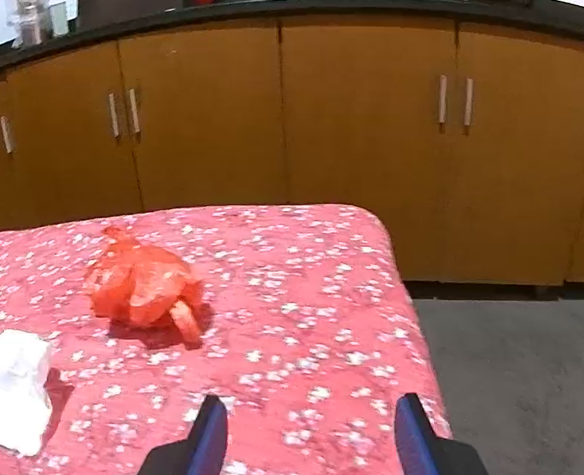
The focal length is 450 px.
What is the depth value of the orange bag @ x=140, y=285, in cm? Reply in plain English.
The orange bag @ x=140, y=285 has a depth from the camera of 28.0 cm.
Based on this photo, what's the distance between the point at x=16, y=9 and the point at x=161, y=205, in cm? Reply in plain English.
The direct distance between the point at x=16, y=9 and the point at x=161, y=205 works out to 99.9 cm.
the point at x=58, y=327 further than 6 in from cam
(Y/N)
Y.
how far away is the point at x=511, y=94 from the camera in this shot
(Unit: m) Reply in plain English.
The z-distance from the camera to the point at x=511, y=94 is 0.904 m.
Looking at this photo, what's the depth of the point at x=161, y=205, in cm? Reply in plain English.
The point at x=161, y=205 lies at roughly 113.1 cm from the camera.
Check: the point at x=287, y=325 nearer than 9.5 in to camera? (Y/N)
N.
